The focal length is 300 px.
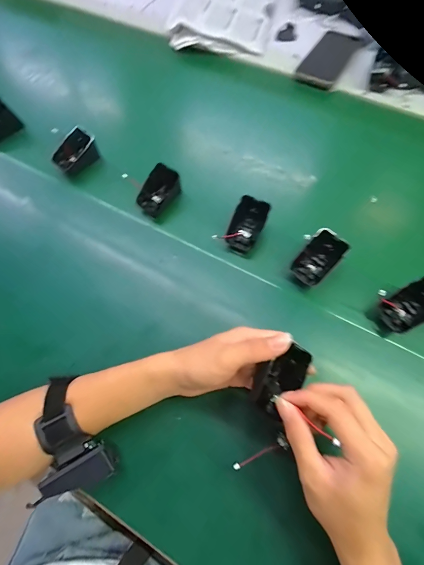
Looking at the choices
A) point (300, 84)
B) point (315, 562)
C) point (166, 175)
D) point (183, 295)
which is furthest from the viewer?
point (300, 84)

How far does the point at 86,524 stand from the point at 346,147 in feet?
2.593

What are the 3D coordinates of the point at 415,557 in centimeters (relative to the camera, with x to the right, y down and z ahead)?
(19.1, 25.9, 28.6)

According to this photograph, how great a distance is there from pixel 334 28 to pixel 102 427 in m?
0.818

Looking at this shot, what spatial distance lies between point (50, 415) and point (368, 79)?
0.687 meters

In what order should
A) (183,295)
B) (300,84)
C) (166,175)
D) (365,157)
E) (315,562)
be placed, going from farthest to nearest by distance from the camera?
(365,157)
(300,84)
(166,175)
(183,295)
(315,562)

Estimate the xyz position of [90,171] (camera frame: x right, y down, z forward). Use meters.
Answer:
(-0.197, -0.180, 0.491)

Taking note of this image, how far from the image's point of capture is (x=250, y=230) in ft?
1.381

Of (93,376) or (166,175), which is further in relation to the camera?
(166,175)

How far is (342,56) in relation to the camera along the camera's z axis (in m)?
0.590

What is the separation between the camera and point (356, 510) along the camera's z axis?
8.49 inches

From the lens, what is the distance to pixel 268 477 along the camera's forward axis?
1.003 ft

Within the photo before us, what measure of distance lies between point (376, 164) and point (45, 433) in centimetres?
72.4

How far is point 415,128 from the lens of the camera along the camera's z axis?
560 mm

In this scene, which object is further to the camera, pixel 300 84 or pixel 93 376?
pixel 300 84

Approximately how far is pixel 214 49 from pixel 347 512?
0.730 m

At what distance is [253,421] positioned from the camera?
324 mm

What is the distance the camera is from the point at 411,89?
528 mm

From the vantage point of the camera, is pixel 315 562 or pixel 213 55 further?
pixel 213 55

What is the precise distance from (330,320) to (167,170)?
11.77 inches

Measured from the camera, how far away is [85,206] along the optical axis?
467 millimetres

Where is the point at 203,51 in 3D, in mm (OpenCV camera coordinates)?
(-18, -455, 599)

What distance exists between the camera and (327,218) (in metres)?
0.736
